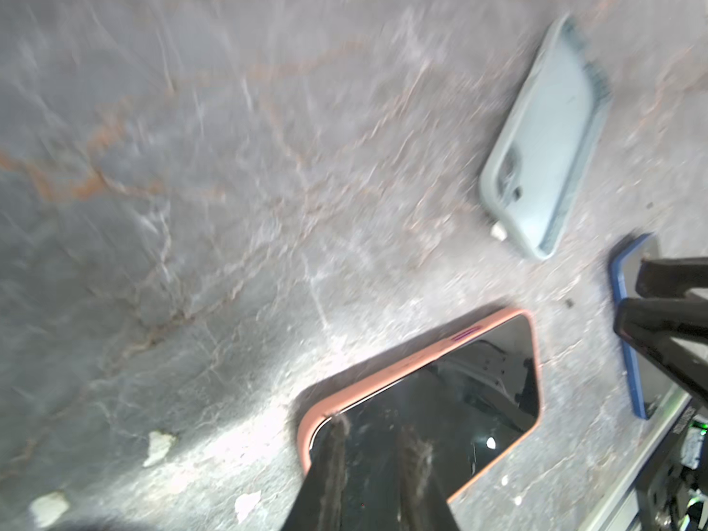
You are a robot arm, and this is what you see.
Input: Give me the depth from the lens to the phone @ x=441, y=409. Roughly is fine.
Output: 16 cm
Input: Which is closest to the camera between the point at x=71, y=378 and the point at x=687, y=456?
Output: the point at x=71, y=378
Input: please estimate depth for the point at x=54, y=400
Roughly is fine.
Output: 11 cm
